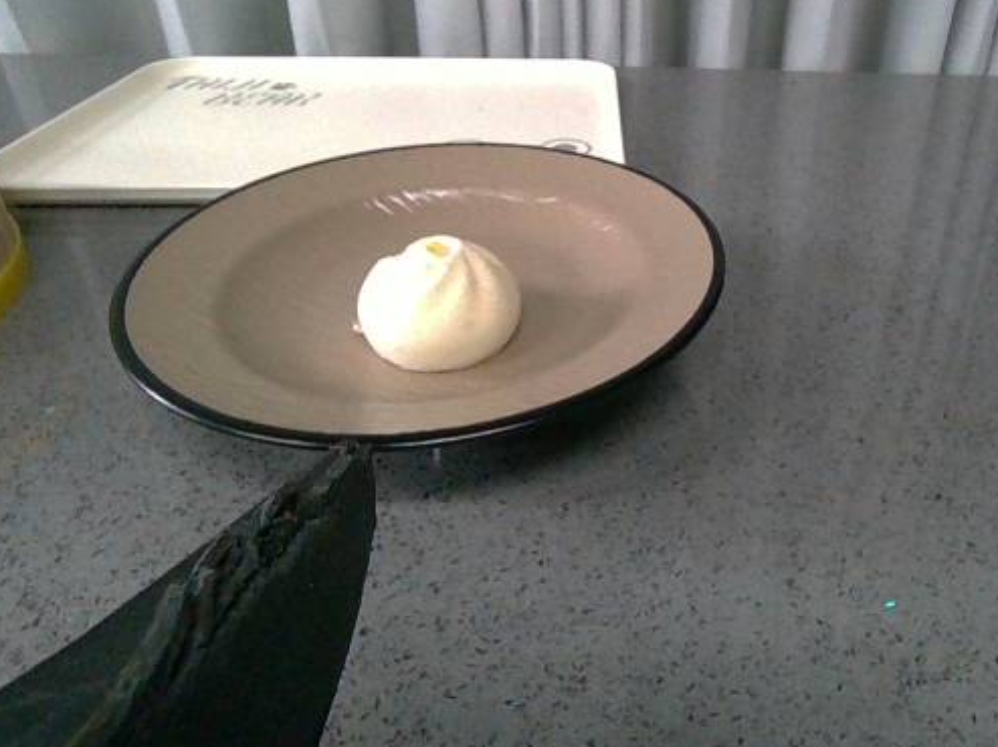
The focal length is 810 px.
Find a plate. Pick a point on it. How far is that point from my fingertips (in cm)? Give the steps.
Where the fingertips would meet: at (684, 467), depth ≈ 10.0 cm
Plate: at (601, 249), depth ≈ 35.1 cm
Forward = object depth - fingertip depth = 35.1 - 10.0 = 25.1 cm
Right of the fingertips ≈ -1.7 cm
Down from the fingertips ≈ -3.9 cm
Straight-line distance = √(forward² + right² + down²) = √(25.1² + (-1.7)² + (-3.9)²) = 25.5 cm
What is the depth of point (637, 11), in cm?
70.6
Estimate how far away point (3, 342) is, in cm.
34.0
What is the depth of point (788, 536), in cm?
25.2
